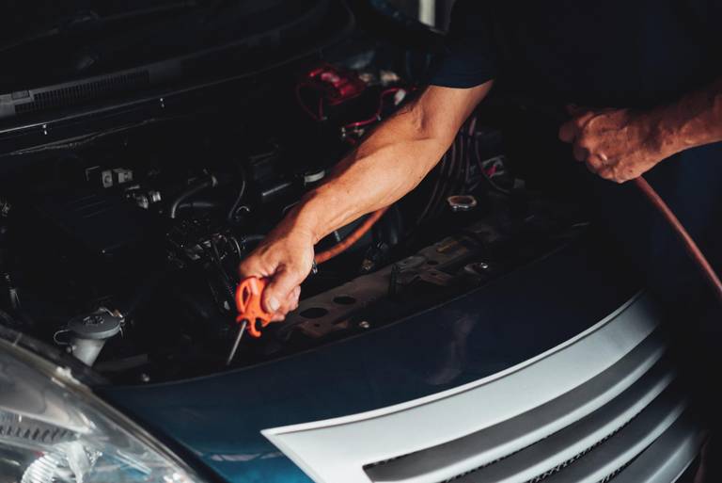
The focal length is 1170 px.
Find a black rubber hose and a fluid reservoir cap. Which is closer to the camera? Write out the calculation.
Black rubber hose: at (192, 193), depth ≈ 182.3 cm
Fluid reservoir cap: at (95, 325), depth ≈ 151.3 cm
Compare the depths: 151.3 < 182.3
Closer to the camera: fluid reservoir cap
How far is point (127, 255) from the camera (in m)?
1.686
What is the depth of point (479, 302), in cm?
162.6
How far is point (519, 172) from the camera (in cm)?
209.6
